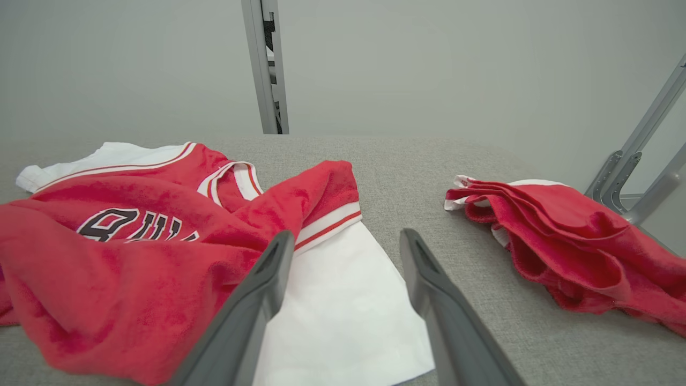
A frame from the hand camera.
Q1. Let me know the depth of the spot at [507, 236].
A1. 21.8 cm

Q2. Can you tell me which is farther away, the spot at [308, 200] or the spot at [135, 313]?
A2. The spot at [308, 200]

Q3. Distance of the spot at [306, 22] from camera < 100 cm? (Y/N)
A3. Y

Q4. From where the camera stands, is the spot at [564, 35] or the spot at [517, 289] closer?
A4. The spot at [517, 289]

